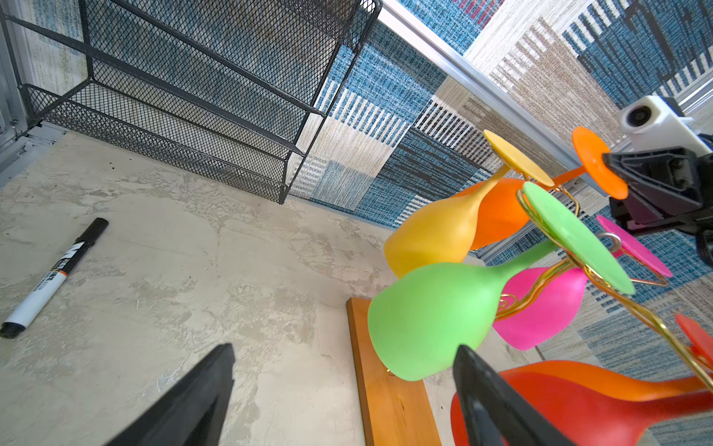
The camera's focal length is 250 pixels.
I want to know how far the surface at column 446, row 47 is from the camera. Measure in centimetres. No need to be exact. 39 centimetres.
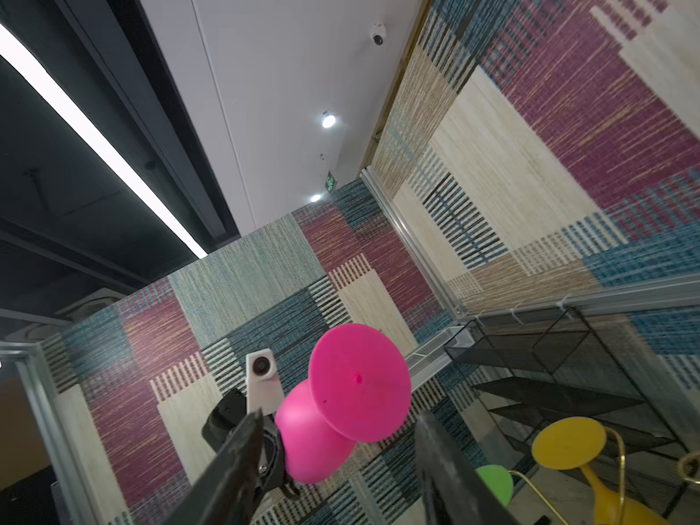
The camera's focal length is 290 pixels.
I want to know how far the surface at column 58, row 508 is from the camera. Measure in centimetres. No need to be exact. 69 centimetres.
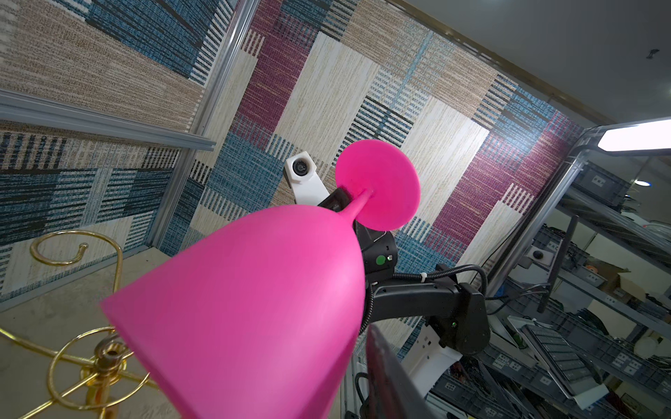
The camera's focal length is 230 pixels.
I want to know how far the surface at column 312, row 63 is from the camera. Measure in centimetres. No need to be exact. 69 centimetres.
